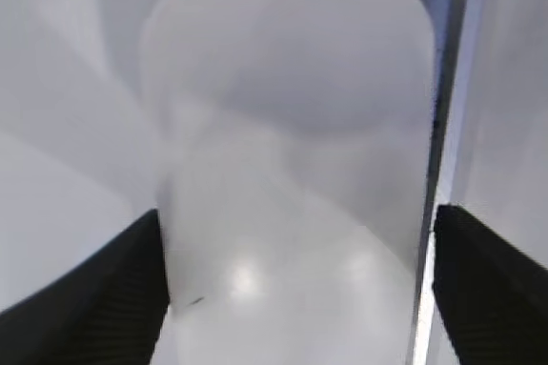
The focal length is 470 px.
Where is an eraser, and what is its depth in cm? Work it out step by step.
Location: (291, 166)
Edges: (164, 178), (425, 178)
Span in the image = 425 − 164 = 261 px
Real span ≈ 6.4 cm
Depth = focal length × real span / span in the image = 470 × 6.4 / 261 = 11.5 cm
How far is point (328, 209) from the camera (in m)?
0.118
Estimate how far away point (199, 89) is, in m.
0.105
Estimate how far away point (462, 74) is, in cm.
15.1
